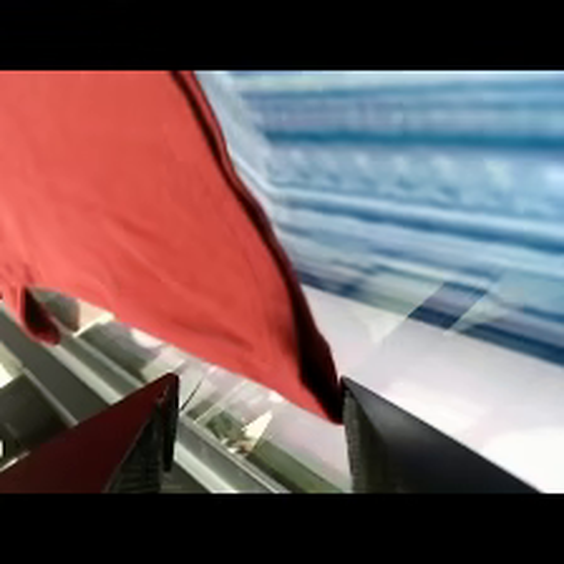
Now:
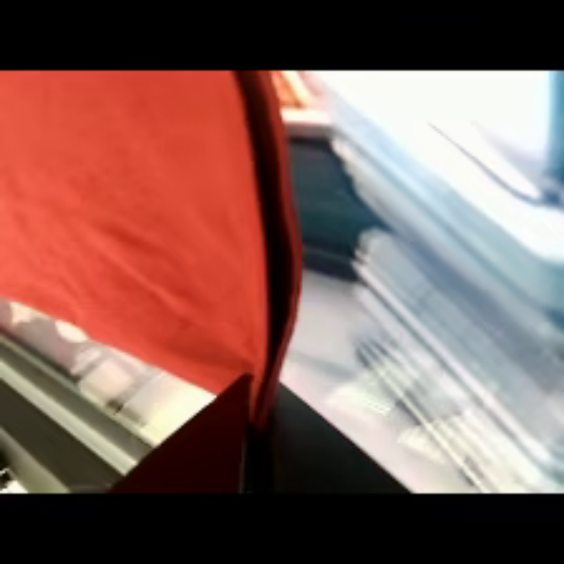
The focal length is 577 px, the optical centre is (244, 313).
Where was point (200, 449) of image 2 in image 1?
on the gripper
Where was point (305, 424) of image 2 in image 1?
on the gripper
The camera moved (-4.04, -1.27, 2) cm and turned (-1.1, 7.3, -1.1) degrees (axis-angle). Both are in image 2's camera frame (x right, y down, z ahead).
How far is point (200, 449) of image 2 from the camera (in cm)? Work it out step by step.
In image 1: it moves with the camera, so can't triangulate
Estimated depth ≈ 14.0 cm
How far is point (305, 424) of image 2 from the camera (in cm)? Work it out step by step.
In image 1: it moves with the camera, so can't triangulate
Estimated depth ≈ 15.5 cm
